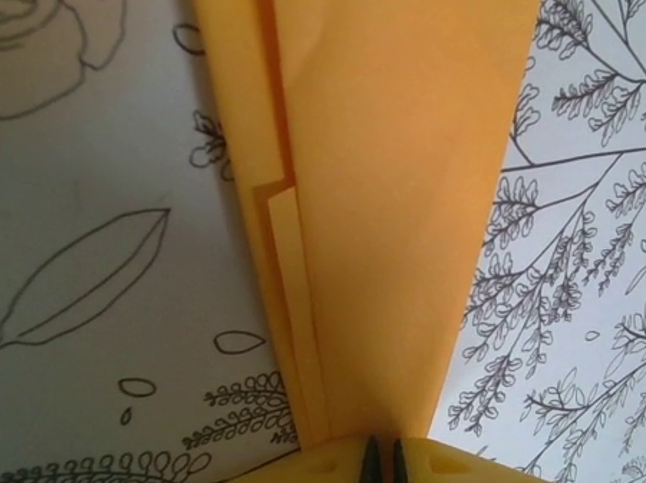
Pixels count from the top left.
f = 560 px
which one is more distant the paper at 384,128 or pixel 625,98 pixel 625,98
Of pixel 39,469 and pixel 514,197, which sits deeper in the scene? pixel 514,197
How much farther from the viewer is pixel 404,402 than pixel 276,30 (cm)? 2.6 centimeters
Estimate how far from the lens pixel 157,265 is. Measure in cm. 6.6 centimeters
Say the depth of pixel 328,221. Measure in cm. 7.2 centimeters
